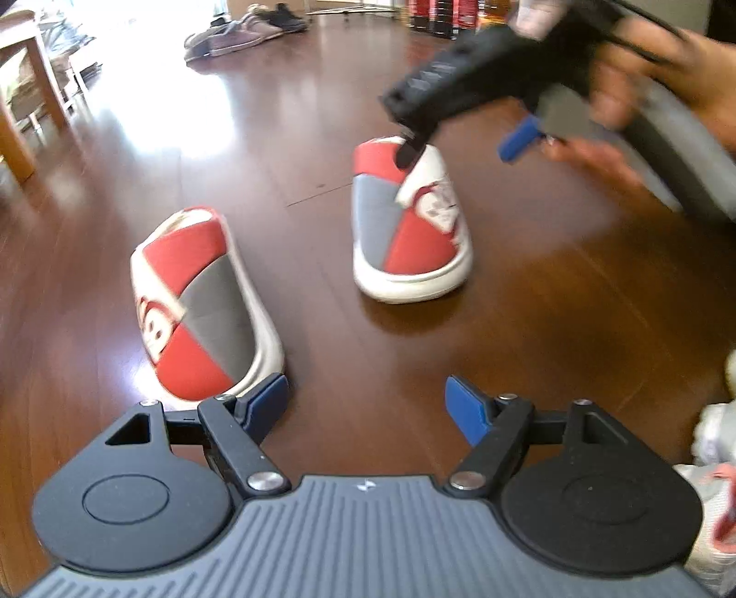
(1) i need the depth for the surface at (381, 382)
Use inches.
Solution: Approximately 11.6 in.
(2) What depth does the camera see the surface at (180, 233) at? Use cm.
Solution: It's about 26.6 cm away.
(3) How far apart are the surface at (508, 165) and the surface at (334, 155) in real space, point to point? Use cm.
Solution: I get 27.3 cm.
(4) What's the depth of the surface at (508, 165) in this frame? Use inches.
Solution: Close to 18.8 in.
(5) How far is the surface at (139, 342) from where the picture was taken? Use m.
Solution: Somewhere near 0.321 m.
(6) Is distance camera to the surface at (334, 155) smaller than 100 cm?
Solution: yes
